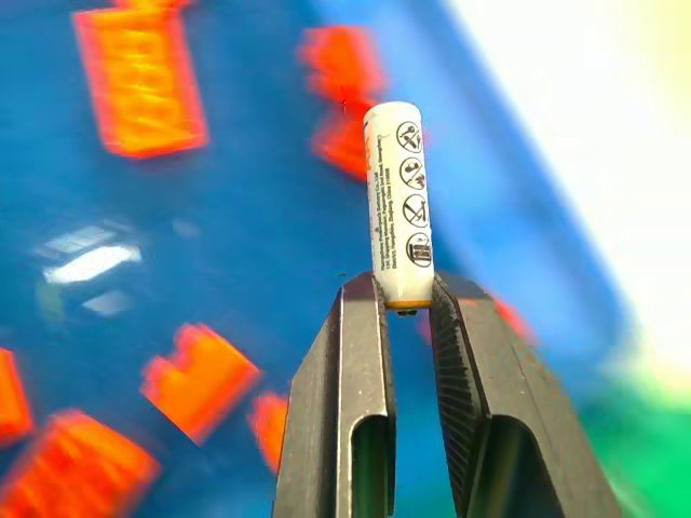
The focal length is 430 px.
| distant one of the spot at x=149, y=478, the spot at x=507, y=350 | spot at x=149, y=478 |
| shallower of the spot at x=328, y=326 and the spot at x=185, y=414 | spot at x=328, y=326 |
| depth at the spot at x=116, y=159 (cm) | 17 |
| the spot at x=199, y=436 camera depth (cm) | 14 |
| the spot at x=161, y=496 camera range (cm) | 14 |
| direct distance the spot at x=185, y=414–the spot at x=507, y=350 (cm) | 12 |
